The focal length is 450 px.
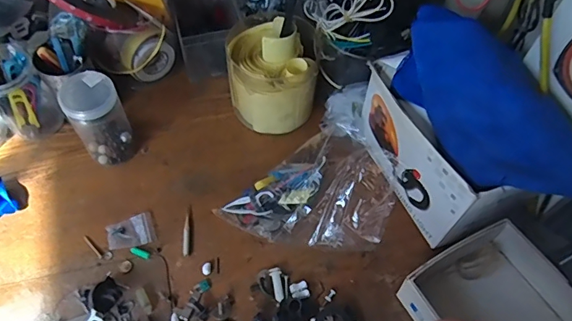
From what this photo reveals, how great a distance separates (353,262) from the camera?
54.6cm

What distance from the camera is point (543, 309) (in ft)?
1.692

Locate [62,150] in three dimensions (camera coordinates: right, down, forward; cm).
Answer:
(-31.3, -1.4, 62.1)

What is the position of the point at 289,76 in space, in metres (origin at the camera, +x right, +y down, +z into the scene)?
(0.004, -0.111, 0.583)

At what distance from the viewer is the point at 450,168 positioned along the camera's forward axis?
453 millimetres

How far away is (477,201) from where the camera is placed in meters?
0.447

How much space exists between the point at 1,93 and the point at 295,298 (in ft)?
1.427

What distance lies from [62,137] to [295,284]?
389 mm

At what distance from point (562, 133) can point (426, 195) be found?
0.494ft

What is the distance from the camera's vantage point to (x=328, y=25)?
564 mm

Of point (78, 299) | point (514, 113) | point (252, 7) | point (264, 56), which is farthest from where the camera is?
point (252, 7)

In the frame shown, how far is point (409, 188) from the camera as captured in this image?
55.1 centimetres

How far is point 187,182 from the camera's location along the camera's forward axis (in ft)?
1.962

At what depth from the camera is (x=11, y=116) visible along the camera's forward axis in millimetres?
581

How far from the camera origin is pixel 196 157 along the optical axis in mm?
620

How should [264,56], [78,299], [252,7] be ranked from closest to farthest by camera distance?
[78,299]
[264,56]
[252,7]

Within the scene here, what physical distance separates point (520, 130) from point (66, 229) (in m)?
0.536

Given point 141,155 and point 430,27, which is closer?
point 430,27

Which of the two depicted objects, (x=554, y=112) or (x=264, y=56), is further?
(x=264, y=56)

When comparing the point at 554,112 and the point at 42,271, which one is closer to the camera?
the point at 554,112

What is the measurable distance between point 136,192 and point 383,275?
33.1 centimetres

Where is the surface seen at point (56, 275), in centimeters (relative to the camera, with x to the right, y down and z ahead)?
(-27.2, 13.6, 52.9)

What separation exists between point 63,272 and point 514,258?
539 mm
